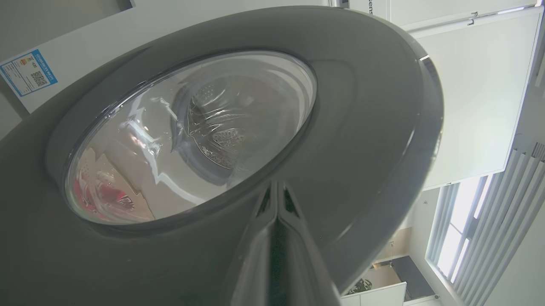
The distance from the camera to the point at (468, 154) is 111.9 cm.
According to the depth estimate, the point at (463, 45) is 85.3 cm from the camera.
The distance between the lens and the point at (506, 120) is 102.6 cm.
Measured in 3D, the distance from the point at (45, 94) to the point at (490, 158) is 185.1 cm.
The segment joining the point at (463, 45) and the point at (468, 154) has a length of 59.2 cm.
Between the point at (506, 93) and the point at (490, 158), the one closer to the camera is the point at (506, 93).
